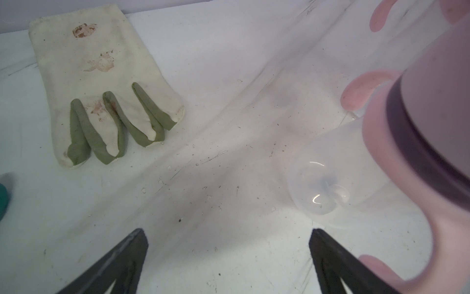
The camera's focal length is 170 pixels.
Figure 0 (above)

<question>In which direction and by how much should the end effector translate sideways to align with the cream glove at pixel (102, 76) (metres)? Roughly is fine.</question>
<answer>Left 0.17 m.</answer>
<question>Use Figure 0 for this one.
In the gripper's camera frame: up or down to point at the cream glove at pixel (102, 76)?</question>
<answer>Up.</answer>
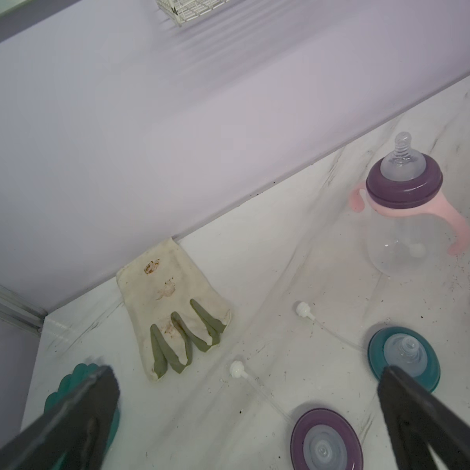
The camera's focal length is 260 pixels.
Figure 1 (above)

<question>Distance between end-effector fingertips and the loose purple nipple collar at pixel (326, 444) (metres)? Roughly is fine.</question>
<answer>0.22 m.</answer>
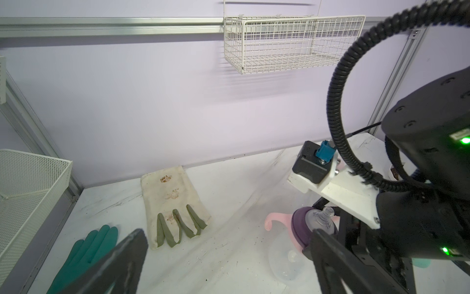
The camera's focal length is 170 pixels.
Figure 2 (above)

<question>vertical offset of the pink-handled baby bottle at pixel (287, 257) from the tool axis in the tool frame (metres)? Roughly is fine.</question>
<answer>Down 0.27 m.</answer>
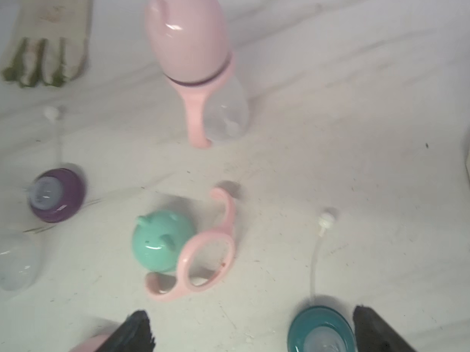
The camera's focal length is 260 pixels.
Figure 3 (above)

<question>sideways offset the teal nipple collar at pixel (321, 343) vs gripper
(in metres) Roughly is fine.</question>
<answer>Right 0.07 m.</answer>
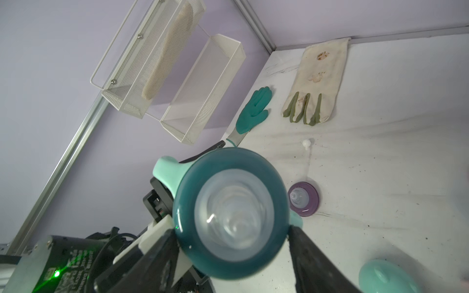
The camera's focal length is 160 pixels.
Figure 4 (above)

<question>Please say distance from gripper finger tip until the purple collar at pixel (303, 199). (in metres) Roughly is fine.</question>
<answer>0.29 m.</answer>
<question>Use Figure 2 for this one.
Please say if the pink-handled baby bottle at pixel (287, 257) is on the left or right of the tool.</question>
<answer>Right.</answer>
